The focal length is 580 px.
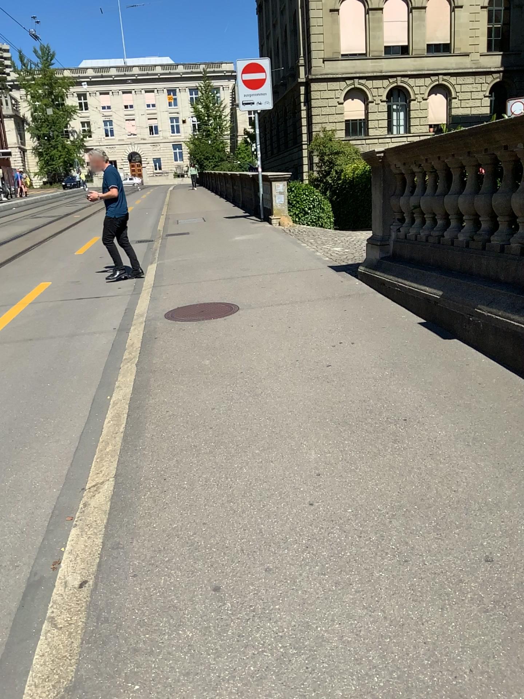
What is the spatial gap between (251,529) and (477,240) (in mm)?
3057

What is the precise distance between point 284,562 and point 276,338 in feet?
8.45

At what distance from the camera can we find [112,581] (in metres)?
2.05

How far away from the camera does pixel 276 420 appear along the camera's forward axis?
10.4 feet

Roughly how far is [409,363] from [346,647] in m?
2.38

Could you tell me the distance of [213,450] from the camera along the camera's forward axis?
290 cm

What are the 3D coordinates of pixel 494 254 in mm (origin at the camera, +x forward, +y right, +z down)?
(4129, 1643, -665)

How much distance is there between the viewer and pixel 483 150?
4.24 meters

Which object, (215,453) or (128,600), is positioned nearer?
(128,600)

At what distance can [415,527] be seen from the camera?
2.19m

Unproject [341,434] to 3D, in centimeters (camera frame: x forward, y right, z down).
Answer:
(296, 40, 44)

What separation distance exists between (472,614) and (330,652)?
17.8 inches

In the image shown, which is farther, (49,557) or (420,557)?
(49,557)

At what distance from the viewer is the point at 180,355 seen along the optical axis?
14.2 feet

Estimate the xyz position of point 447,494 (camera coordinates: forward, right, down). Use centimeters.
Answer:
(237, 75, 60)

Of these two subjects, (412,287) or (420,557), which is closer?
(420,557)

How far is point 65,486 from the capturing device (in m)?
2.83

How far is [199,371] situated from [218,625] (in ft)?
7.58

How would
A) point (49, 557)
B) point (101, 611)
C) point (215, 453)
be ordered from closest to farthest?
point (101, 611) < point (49, 557) < point (215, 453)

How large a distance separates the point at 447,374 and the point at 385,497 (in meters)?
1.43

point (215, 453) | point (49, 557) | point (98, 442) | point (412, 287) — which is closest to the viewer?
point (49, 557)

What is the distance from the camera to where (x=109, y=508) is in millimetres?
2510

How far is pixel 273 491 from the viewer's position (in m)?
2.51
